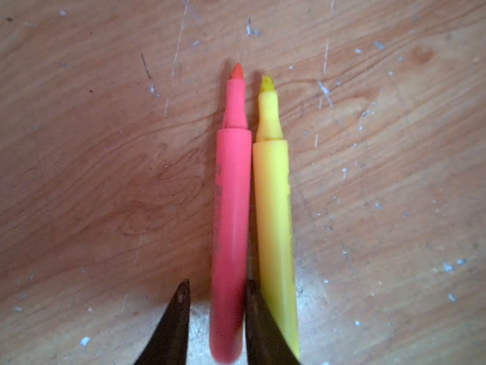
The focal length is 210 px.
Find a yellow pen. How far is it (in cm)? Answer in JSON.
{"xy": [273, 205], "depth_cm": 8.6}
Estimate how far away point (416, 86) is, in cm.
9.6
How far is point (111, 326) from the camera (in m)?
0.102
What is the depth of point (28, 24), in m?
0.094
